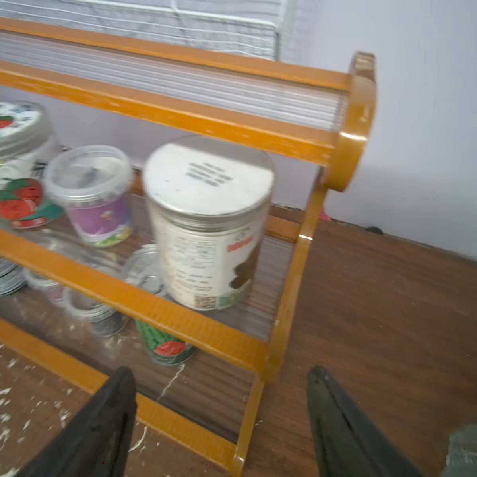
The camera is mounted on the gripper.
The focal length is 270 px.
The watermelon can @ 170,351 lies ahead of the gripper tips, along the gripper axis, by 5.7 inches.
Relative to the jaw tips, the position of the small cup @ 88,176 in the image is higher.
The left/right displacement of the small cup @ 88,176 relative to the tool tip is 4.5 inches to the left.
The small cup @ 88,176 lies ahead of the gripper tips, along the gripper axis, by 6.3 inches.
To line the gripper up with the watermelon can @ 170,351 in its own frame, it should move 2.1 inches to the left and 6.0 inches down.
